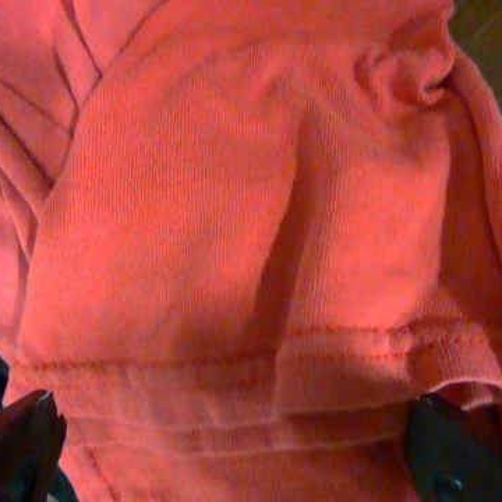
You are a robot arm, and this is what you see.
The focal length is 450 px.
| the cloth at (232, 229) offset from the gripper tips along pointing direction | 3 cm |
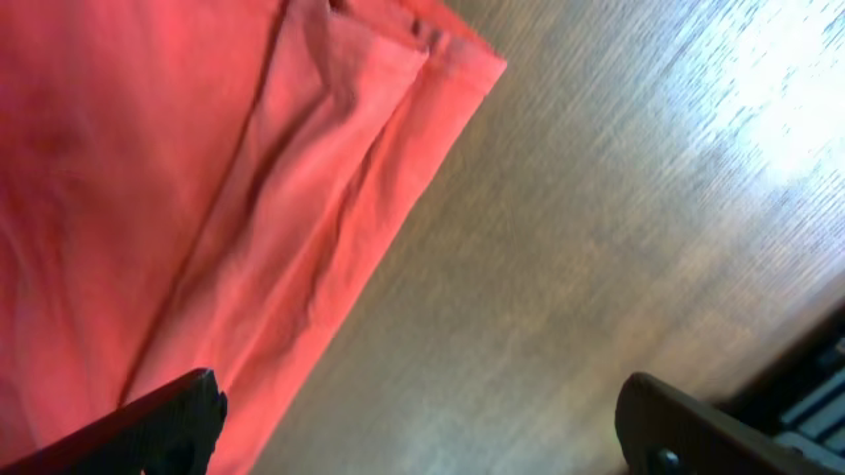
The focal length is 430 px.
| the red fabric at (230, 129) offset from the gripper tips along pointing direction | 13 cm |
